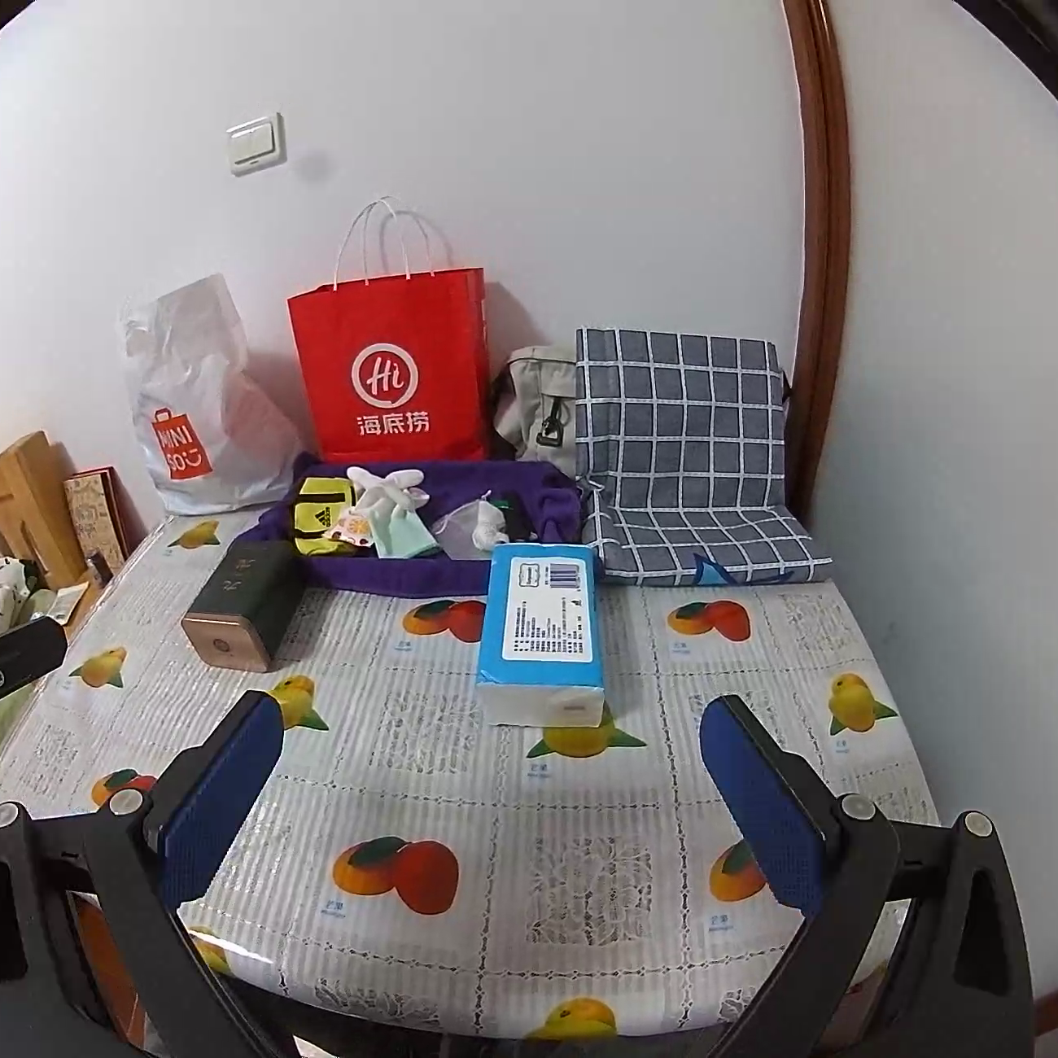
<question>Is the blue tissue pack over 5 cm wide? Yes or no?</question>
<answer>Yes.</answer>
<question>Which direction on screen, down or up, brings the blue tissue pack to the grey backpack seen at (539, 383)?</question>
<answer>Up.</answer>
<question>Would a robot that picked up the purple towel seen at (548, 494) and carried it to the blue tissue pack need to move it farther from the camera or closer to the camera?</question>
<answer>Closer.</answer>
<question>To be at the grey backpack seen at (539, 383), must the blue tissue pack go farther from the camera or closer to it?</question>
<answer>Farther.</answer>
